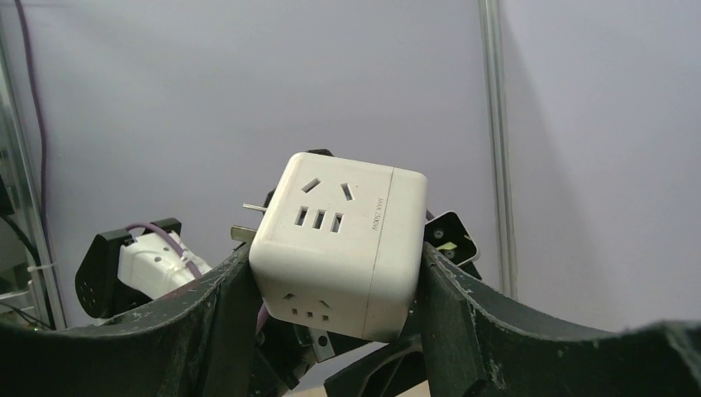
Query: Say which is more distant from the camera: the surface at (619, 270) or the cube at (339, 244).
Result: the surface at (619, 270)
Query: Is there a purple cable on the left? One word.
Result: Yes
Query: Depth of the surface at (54, 107) from the viewer?
Result: approx. 26.5in
Query: Along the camera's viewing axis, how much farther is the surface at (131, 165) than the surface at (634, 203)?
Result: approx. 4.1in
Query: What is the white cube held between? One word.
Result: Fingers
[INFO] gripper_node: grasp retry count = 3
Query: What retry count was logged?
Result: The logged grasp retry count is 3.
Query: Check if the surface at (154, 157) is closer to camera than the surface at (469, 377). (Y/N)
Result: N
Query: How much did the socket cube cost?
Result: Can't tell from the photo.
